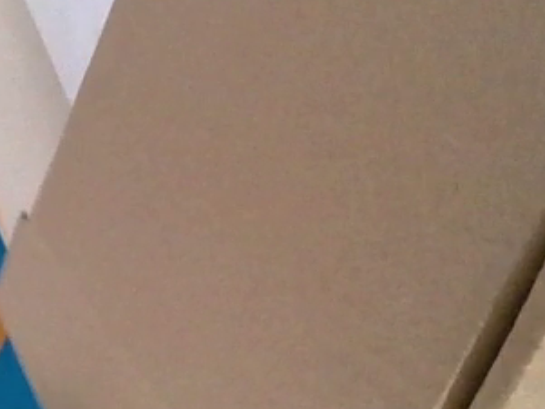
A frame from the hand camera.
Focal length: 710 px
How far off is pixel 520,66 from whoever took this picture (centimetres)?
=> Its depth is about 15.7cm.
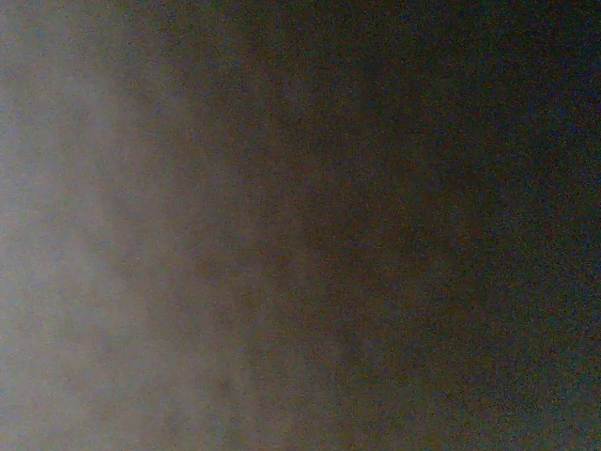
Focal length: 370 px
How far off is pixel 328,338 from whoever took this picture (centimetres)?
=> Its depth is about 2.9cm.
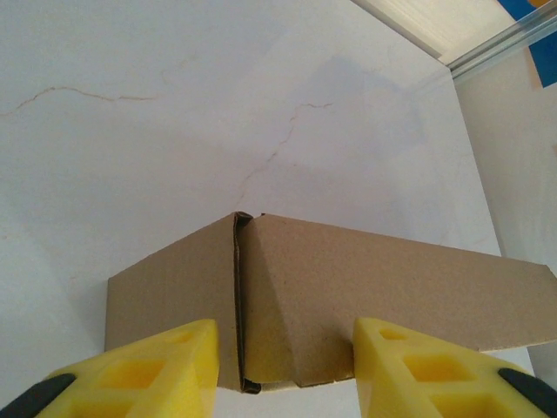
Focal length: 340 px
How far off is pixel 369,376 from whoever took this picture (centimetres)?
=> Its depth is about 7.7cm.
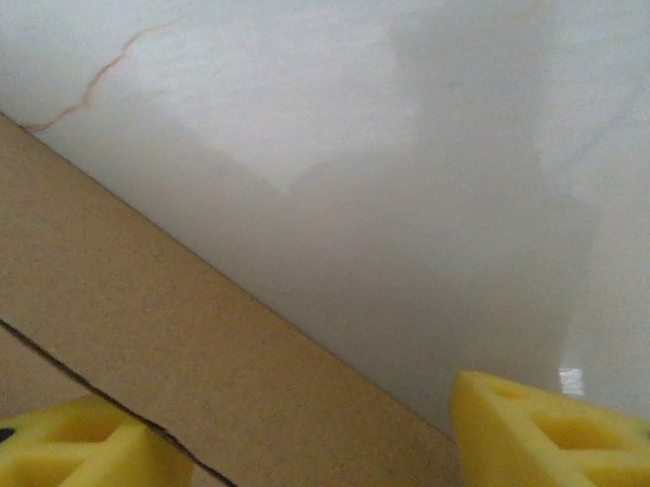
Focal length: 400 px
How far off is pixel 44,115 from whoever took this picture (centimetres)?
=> Its depth is about 10.3cm.
